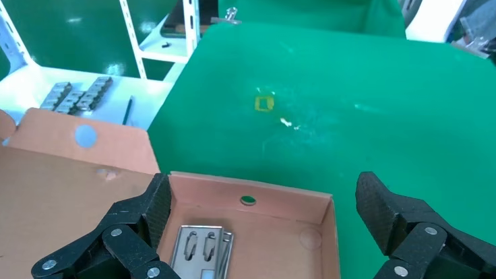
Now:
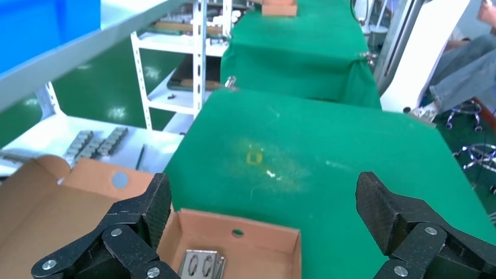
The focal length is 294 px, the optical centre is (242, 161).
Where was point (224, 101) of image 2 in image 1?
[224, 37]
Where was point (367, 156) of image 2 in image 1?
[405, 96]
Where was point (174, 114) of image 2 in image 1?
[172, 64]
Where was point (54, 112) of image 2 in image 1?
[24, 63]
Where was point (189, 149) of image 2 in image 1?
[182, 97]
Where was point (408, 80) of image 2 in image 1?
[435, 13]
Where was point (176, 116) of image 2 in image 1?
[174, 67]
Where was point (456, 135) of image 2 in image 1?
hidden
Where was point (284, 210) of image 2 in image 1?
[306, 167]
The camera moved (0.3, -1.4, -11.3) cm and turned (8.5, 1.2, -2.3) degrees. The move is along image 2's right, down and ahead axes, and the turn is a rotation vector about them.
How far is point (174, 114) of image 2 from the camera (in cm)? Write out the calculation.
In image 1: (172, 64)
Lens distortion: small
With the camera's turn undone = (172, 64) rotated by (-8.5, -1.2, 2.3) degrees = (171, 107)
Shift in y = 107 - 114 = -7 px, too small to triangulate
Depth by eye ≈ 188.2 cm
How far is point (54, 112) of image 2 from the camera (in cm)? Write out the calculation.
In image 1: (24, 63)
Lens distortion: small
With the camera's turn undone = (24, 63) rotated by (-8.5, -1.2, 2.3) degrees = (26, 100)
Shift in x = 26 - 54 = -28 px
Pixels from centre = 26 - 242 = -216 px
Depth = (focal length × move right - pixels from centre × move ahead) / shift = (294 × 0.3 - (-216) × (-11.3)) / (-28) = (88.2 - 2440.8) / (-28) = -2352.6 / (-28) = 84.0 cm
